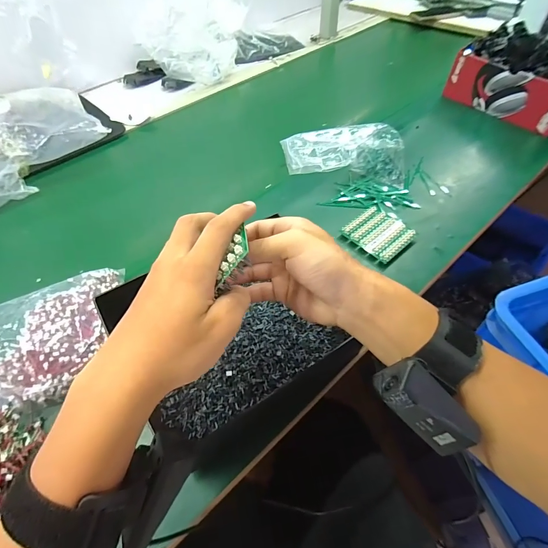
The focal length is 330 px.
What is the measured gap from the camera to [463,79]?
723mm

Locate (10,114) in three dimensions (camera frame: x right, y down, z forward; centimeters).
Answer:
(-55.4, -33.5, 68.2)

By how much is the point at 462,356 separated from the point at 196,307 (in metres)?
0.179

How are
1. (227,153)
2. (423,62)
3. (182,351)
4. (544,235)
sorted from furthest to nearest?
(544,235)
(423,62)
(227,153)
(182,351)

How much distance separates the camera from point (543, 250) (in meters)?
1.394

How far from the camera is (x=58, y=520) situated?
6.21 inches

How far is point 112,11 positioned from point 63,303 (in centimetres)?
80.9

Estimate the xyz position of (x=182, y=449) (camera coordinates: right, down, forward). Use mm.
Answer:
(-63, 121, 224)

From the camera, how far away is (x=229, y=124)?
0.980m

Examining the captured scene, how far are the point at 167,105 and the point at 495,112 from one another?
74.2 centimetres

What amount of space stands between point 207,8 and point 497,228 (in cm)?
136.5

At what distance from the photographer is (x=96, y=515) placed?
0.547ft

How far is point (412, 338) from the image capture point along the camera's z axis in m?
0.234

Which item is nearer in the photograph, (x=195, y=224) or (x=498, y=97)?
(x=195, y=224)

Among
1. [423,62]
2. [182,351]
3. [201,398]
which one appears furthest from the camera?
[423,62]

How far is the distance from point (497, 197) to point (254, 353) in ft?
1.643

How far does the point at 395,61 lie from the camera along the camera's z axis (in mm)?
1242

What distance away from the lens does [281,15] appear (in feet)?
3.862

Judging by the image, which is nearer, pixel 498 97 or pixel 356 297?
pixel 356 297

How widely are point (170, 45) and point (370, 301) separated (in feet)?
3.155

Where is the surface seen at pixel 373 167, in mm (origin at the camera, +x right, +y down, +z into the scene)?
(179, -192, 598)

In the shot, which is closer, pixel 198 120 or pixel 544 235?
pixel 198 120

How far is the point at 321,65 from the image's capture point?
1.099 m
